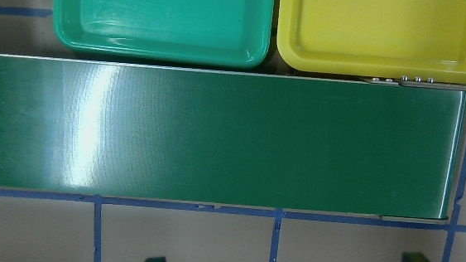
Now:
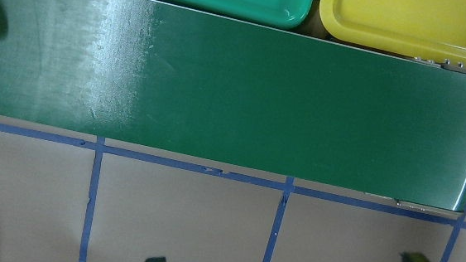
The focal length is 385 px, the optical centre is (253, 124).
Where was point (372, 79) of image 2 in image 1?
[334, 106]
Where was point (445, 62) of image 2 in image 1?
[403, 79]
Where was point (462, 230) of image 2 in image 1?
[456, 233]
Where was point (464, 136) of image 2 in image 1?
[434, 146]
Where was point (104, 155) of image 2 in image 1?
[103, 206]
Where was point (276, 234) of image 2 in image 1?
[274, 259]
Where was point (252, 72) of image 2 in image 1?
[220, 116]
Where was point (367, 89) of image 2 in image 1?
[331, 116]
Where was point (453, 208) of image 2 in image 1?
[438, 217]
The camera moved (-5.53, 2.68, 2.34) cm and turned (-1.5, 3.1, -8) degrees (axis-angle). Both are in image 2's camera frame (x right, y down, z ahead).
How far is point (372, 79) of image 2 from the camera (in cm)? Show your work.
Match in image 1: (334, 106)
Lens distortion: small
With the camera's turn undone = (334, 106) rotated by (1.5, -3.1, 8) degrees = (315, 106)
Parallax in x = 315 - 372 = -57 px
Pixels from centre = 315 - 253 = 62 px
Depth = (focal length · move right - pixels from centre · move ahead) / parallax = (385 · (-5.53) - 62 · 2.34) / (-57) = (-2129.05 - 145.08) / (-57) = -2274.13 / (-57) = 39.9 cm
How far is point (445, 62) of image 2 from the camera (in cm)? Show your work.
Match in image 1: (403, 79)
Lens distortion: small
With the camera's turn undone = (403, 79) rotated by (1.5, -3.1, 8) degrees = (385, 89)
Parallax in x = 385 - 445 = -60 px
Pixels from centre = 385 - 253 = 132 px
Depth = (focal length · move right - pixels from centre · move ahead) / parallax = (385 · (-5.53) - 132 · 2.34) / (-60) = (-2129.05 - 308.88) / (-60) = -2437.93 / (-60) = 40.6 cm
